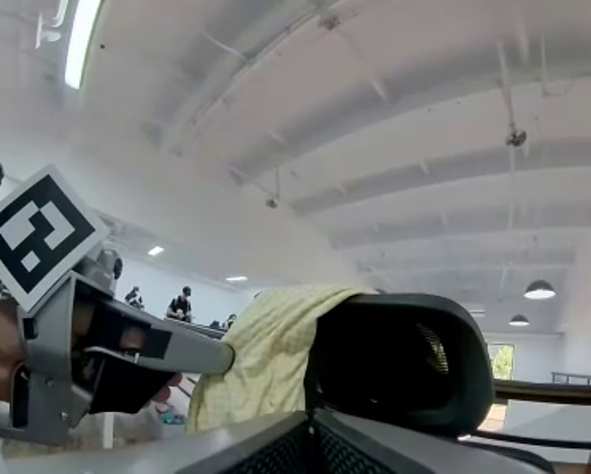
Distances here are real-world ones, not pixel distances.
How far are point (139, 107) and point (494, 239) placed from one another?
5.86 meters

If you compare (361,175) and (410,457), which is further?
(361,175)

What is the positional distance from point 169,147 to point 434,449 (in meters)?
4.32

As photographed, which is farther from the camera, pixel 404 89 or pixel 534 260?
pixel 534 260

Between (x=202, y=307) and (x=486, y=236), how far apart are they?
5853 mm

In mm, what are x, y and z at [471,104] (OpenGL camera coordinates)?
(1808, 1535, -2152)

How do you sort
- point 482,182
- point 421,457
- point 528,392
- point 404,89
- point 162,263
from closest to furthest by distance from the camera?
point 421,457
point 528,392
point 404,89
point 482,182
point 162,263

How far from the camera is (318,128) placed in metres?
3.07

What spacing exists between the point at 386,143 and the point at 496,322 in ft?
17.23

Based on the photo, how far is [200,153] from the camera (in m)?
3.76

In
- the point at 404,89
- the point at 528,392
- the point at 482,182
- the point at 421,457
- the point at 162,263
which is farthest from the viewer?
the point at 162,263

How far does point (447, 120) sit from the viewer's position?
243.9 centimetres

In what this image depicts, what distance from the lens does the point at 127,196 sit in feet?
11.49

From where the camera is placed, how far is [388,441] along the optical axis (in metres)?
0.06

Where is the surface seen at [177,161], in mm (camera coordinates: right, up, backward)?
(-1960, 1311, -3917)

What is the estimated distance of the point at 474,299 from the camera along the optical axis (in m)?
4.92

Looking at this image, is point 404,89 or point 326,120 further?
point 326,120

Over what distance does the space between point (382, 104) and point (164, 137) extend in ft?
9.79

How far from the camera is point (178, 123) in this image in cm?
315.6

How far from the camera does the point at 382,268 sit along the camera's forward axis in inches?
214.65

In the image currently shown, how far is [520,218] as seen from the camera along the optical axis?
300.4 centimetres

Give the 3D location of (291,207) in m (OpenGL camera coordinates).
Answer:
(-0.079, 0.573, -4.742)

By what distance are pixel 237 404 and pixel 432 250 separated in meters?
5.05
